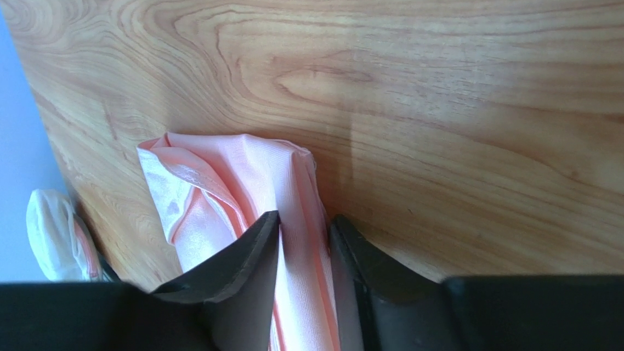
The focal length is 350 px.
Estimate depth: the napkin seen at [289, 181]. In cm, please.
14 centimetres.
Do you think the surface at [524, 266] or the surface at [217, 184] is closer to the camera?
The surface at [524, 266].
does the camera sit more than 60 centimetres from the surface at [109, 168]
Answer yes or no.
No.
